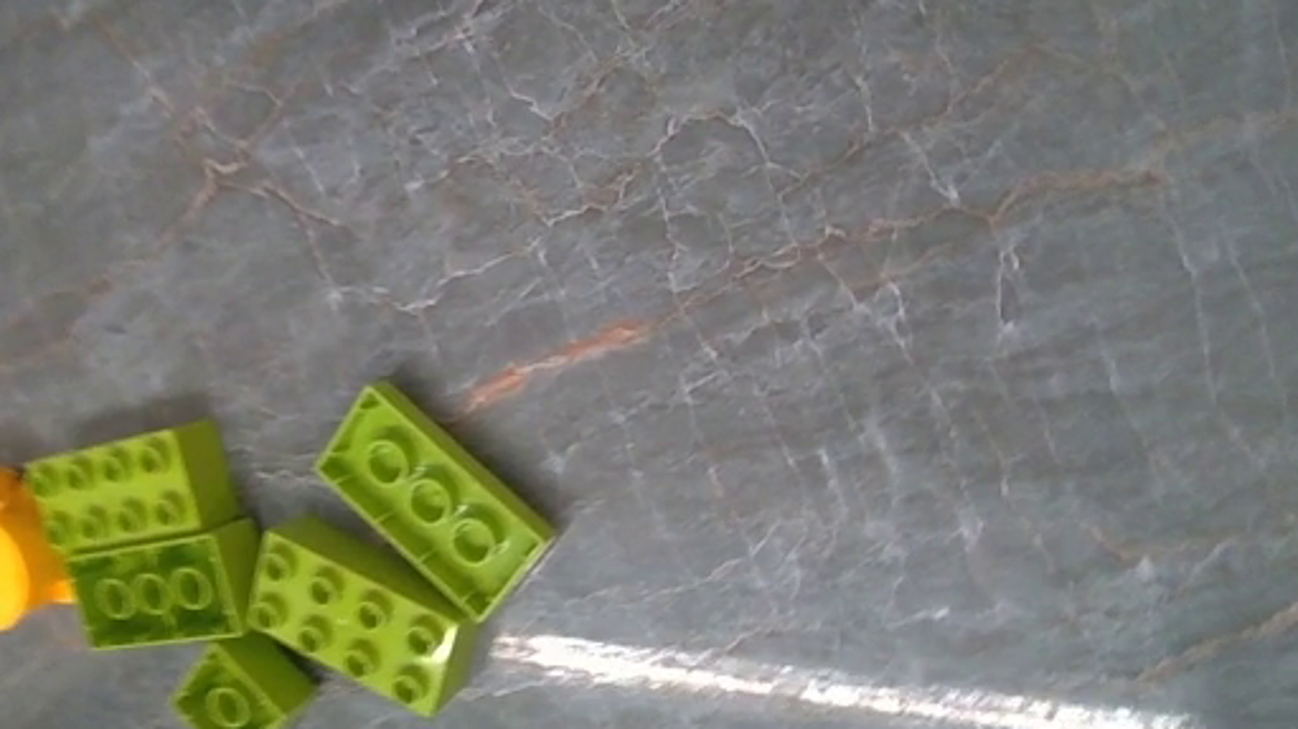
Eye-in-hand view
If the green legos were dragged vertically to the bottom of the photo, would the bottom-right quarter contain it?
no
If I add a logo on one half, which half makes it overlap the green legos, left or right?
left
